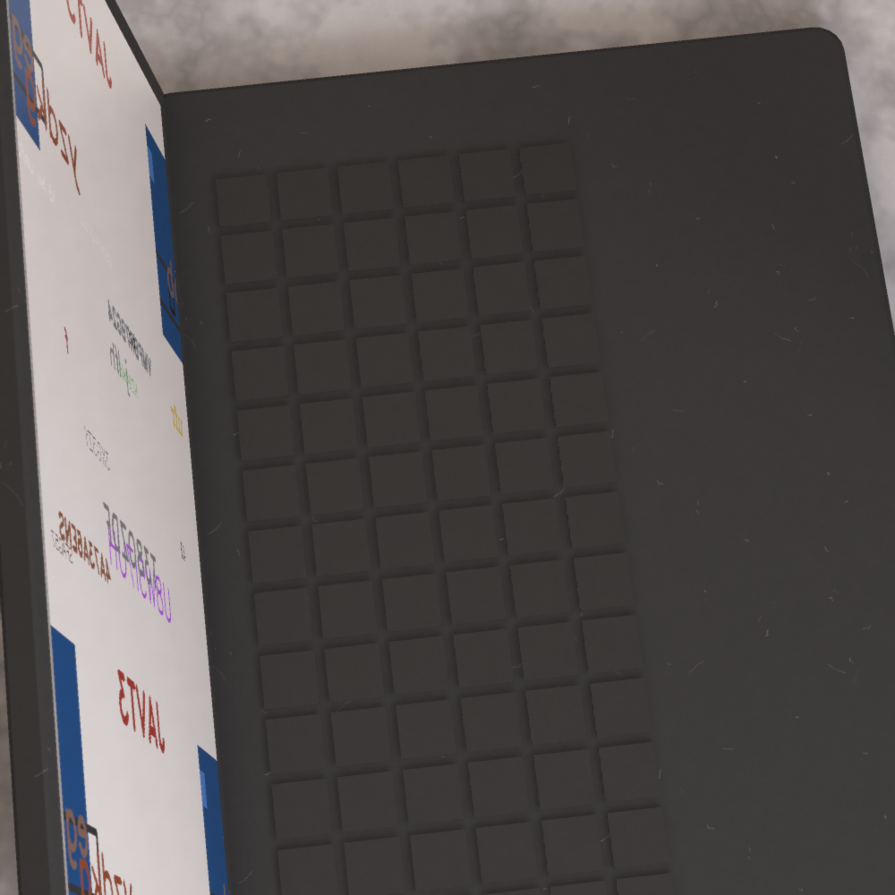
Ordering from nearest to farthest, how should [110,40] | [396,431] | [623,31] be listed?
[110,40], [396,431], [623,31]

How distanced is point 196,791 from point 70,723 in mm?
136

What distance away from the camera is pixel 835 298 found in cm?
75.7

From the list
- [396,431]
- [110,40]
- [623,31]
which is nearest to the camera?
[110,40]

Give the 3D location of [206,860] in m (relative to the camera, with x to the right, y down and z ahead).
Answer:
(-0.065, 0.112, 0.670)

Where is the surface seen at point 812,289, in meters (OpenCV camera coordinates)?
(0.112, -0.048, 0.758)

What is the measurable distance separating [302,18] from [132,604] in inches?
10.00

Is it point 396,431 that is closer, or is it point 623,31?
point 396,431

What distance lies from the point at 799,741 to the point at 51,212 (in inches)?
10.76

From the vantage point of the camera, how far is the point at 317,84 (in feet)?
2.554

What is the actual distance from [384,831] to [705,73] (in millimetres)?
259

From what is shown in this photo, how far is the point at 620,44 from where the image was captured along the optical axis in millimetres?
796

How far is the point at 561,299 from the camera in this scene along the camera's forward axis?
75.6cm

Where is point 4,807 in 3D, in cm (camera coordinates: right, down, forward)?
(-12.9, 10.5, 72.3)

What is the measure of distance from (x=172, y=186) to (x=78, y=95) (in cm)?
12.6

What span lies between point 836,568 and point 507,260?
0.451 feet

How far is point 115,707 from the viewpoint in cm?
58.4

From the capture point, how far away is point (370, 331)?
0.754 m

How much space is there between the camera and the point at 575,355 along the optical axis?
2.463 ft

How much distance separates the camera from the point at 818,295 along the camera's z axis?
758 mm

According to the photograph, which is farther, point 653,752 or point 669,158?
point 669,158

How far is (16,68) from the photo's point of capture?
1.888 feet
